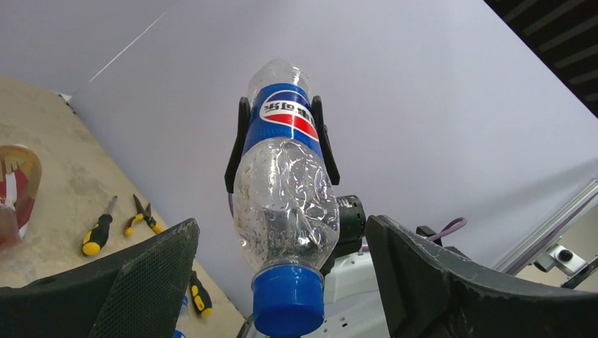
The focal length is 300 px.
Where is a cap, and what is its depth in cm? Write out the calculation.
Location: (287, 285)
Edge pixels: (253, 302), (323, 300)
Span in the image = √((323 − 253)² + (302 − 300)²) = 70 px
Physical span ≈ 2.5 cm
Distance from the camera = focal length × physical span ÷ span in the image = 300 × 2.5 ÷ 70 = 10.7 cm
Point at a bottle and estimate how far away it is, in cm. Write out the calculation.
Location: (285, 205)
Edge pixels: (233, 208), (331, 189)
Span in the image = √((331 − 233)² + (208 − 189)²) = 100 px
Physical span ≈ 4.6 cm
Distance from the camera = focal length × physical span ÷ span in the image = 300 × 4.6 ÷ 100 = 13.8 cm
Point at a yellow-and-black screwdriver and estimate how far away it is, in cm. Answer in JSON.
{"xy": [96, 237], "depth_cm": 44.8}
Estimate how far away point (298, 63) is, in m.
0.760
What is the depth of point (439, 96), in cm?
73.5
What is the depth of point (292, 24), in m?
0.766
